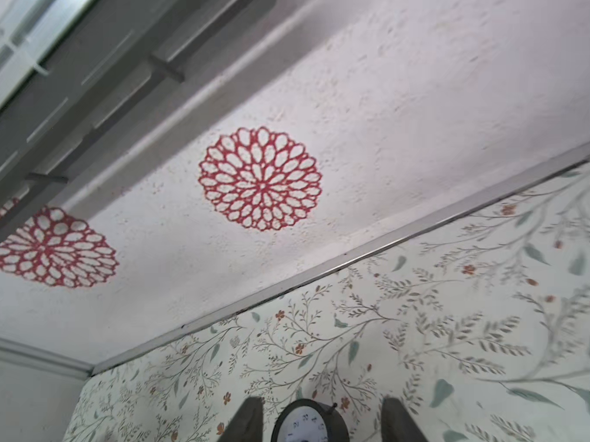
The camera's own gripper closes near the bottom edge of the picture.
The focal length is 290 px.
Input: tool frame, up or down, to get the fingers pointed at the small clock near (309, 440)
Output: Down
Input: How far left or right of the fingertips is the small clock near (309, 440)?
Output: Left by 1.6 cm
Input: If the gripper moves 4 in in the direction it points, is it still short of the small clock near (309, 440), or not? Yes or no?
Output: Yes
